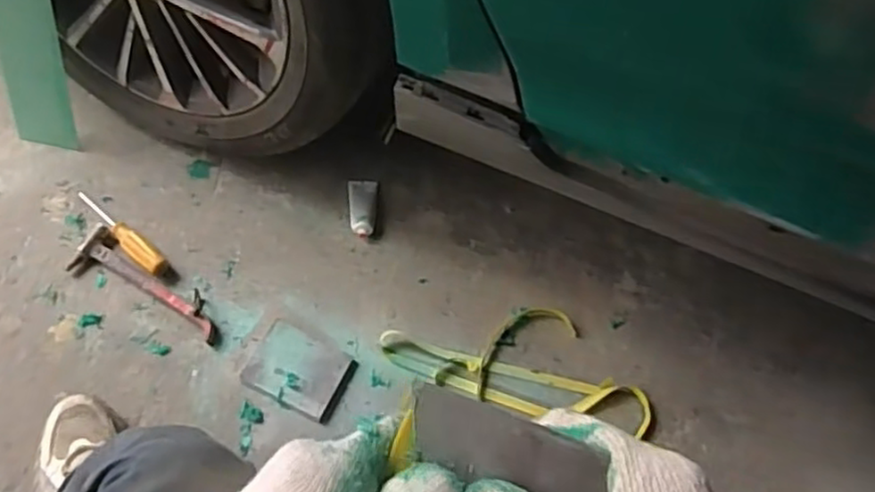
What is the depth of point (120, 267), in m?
0.949
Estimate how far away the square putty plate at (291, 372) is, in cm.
91.9
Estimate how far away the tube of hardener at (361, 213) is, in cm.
106.9
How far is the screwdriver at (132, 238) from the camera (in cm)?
99.8
